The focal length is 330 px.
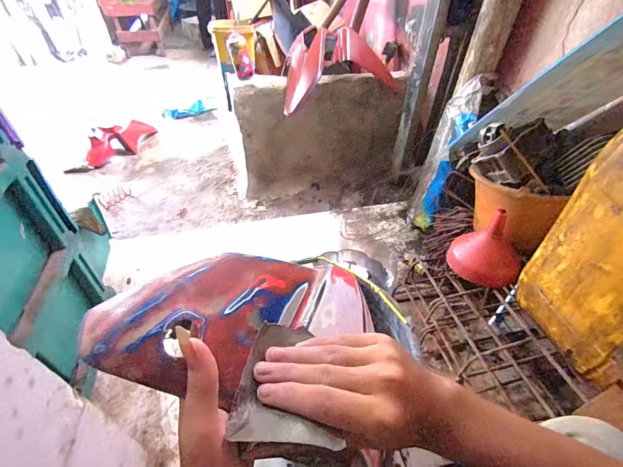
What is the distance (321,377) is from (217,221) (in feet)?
3.72

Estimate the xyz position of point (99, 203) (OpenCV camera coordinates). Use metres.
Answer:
(-0.877, -0.123, 1.361)

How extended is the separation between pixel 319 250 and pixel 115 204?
2.947 feet

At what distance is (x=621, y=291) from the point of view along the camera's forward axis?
443 millimetres

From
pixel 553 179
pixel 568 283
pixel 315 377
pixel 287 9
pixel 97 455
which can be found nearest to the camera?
pixel 315 377

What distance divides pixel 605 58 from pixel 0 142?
1004mm

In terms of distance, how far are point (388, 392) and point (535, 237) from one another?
569 mm

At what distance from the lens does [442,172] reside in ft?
3.26

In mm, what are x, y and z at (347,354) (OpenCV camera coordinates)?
(27, 92, 250)

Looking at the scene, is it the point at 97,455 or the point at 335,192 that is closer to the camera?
the point at 97,455

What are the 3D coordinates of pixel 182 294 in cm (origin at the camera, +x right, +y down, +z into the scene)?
(-9.1, 4.3, 23.2)

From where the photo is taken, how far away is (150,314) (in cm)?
21.4

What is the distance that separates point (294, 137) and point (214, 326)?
1129mm

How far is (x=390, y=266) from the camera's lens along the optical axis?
91.4 cm

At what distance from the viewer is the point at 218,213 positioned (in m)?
1.33

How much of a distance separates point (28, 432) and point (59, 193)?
53.36 inches

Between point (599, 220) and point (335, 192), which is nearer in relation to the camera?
point (599, 220)

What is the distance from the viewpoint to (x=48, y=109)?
192.0 cm

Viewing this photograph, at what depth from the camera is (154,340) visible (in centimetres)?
21.0

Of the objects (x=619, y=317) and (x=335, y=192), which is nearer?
(x=619, y=317)

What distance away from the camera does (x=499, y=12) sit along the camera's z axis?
80.8cm

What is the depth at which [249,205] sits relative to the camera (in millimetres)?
1371

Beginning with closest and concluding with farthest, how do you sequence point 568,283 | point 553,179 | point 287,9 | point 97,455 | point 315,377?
point 315,377, point 97,455, point 568,283, point 553,179, point 287,9
